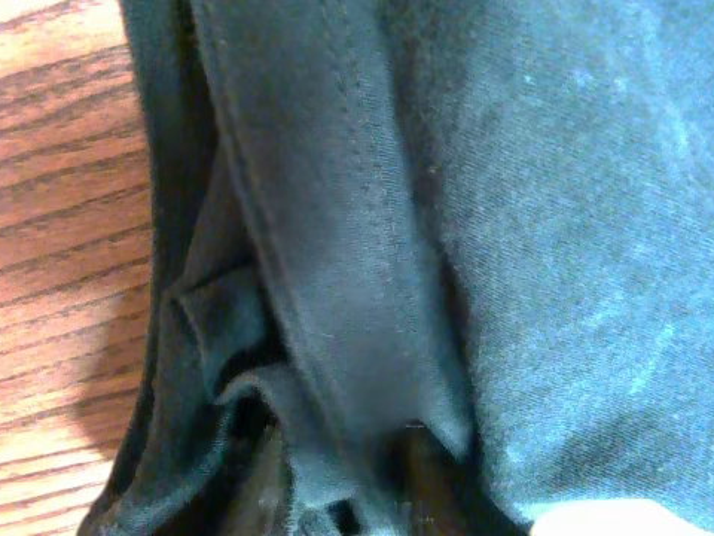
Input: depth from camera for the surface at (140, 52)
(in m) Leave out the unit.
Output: 0.096
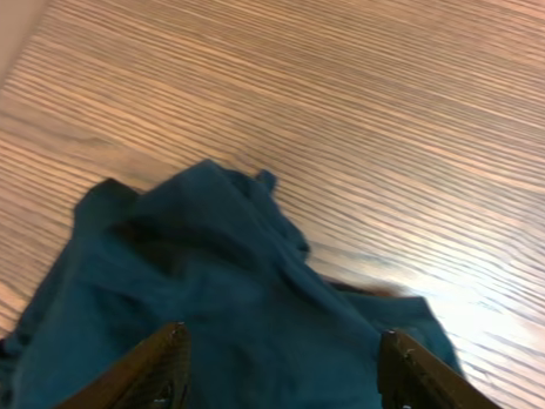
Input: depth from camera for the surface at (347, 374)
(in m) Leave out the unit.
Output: 0.196
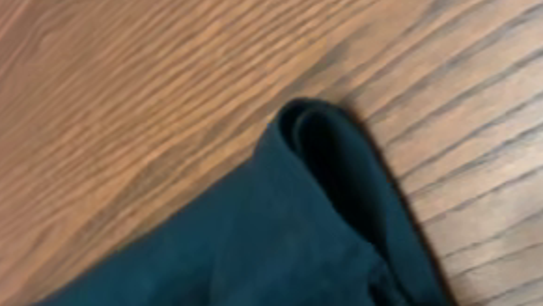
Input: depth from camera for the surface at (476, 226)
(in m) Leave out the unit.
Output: 0.180
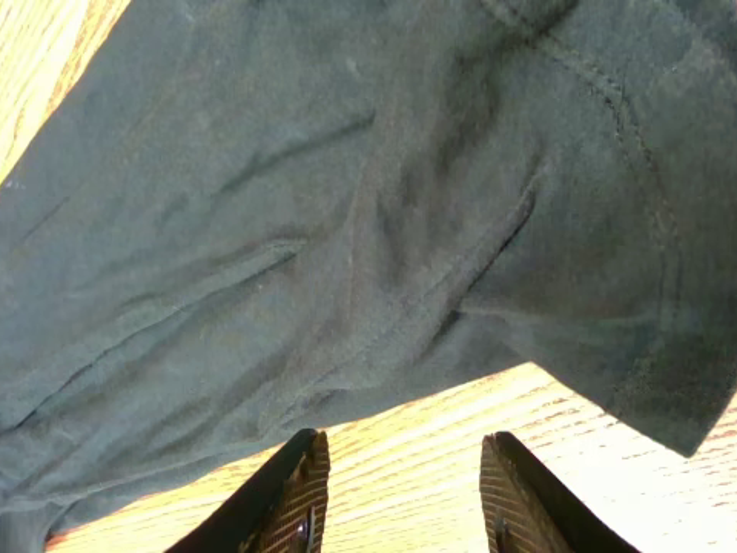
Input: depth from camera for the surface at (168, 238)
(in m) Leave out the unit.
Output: 0.216
